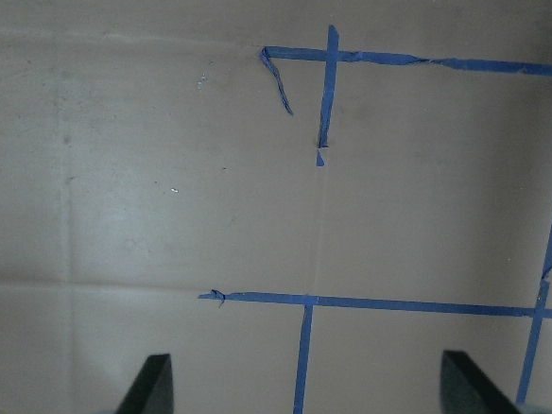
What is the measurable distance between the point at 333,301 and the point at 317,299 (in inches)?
0.67

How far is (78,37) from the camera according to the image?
0.398 meters

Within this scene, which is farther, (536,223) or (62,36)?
(536,223)

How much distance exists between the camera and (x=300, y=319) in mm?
461

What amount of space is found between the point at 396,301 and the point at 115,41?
373 mm

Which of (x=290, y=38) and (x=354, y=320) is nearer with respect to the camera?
(x=290, y=38)

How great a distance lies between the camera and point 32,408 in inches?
18.81

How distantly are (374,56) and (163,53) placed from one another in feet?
0.640

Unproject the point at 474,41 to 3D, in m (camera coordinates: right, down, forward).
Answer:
(0.183, -0.153, 0.405)

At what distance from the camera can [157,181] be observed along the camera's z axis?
0.427 m

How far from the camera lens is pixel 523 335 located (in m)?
0.469

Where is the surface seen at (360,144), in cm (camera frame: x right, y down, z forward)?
(8.1, -6.0, 42.3)

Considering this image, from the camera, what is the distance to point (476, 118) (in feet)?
1.379

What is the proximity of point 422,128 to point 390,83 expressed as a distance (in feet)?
0.171

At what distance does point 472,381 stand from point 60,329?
44.4 centimetres

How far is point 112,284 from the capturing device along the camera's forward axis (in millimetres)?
449

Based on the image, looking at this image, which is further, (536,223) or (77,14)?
(536,223)

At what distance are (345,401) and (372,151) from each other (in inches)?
10.70

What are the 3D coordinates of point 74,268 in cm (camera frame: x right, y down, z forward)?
(-20.5, 6.3, 44.5)

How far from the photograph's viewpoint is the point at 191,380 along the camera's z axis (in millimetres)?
473

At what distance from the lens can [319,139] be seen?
0.422 meters
